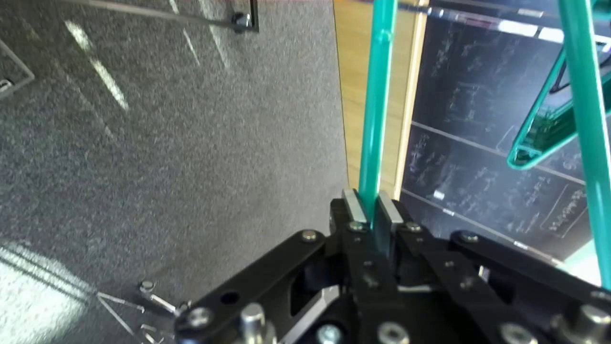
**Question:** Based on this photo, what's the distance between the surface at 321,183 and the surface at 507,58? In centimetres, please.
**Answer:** About 211 cm

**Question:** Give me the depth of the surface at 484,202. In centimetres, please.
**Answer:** About 303 cm

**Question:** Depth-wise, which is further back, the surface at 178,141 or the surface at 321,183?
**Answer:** The surface at 321,183

